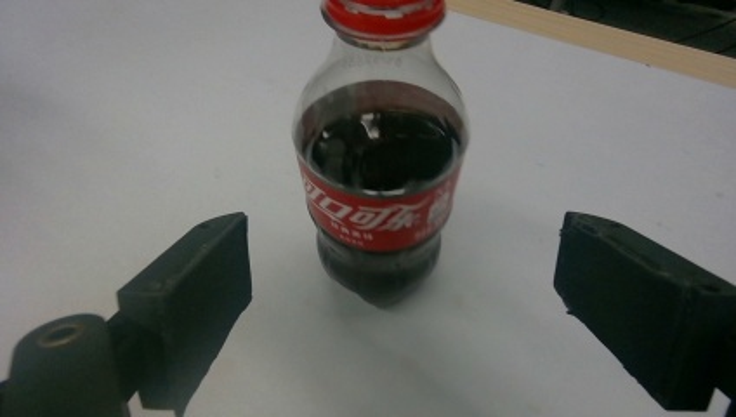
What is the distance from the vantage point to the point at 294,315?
197 mm

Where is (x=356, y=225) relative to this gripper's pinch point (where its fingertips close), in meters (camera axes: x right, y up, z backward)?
(-0.013, 0.000, -0.030)

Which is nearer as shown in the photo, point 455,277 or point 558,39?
point 455,277

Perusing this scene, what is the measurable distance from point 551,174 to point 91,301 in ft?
0.941

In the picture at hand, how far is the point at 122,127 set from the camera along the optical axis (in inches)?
11.34

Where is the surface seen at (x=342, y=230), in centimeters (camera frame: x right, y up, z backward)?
(-1.0, -0.9, -14.8)

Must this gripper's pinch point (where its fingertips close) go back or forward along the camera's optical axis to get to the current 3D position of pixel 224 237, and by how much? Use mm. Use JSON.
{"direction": "back", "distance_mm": 30}

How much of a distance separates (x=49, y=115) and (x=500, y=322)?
363 millimetres

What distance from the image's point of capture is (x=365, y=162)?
13.0 cm

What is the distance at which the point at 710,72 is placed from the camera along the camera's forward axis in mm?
320

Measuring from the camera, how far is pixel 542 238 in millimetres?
222

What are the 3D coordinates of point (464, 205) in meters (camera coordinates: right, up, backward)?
(0.061, 0.001, -0.237)

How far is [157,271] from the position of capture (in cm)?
7.0

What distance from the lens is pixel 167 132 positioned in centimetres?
28.4

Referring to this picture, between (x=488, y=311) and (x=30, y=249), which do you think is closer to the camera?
(x=488, y=311)

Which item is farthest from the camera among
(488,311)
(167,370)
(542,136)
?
(542,136)

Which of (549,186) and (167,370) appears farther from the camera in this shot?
(549,186)

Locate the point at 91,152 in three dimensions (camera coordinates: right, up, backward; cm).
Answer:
(-20.1, 4.1, -27.2)

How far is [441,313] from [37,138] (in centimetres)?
31.9

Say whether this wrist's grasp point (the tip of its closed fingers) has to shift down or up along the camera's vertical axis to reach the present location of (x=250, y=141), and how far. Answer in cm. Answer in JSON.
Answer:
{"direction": "up", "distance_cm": 5.5}

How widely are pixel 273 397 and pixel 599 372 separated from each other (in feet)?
0.503

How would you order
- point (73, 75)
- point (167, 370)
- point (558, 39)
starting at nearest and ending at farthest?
point (167, 370) < point (73, 75) < point (558, 39)

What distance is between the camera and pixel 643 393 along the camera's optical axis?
0.171m

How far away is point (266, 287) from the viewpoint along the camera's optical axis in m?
0.206

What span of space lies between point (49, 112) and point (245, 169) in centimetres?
18.4

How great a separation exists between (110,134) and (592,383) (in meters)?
0.346

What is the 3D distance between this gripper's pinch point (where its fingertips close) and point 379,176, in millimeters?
25
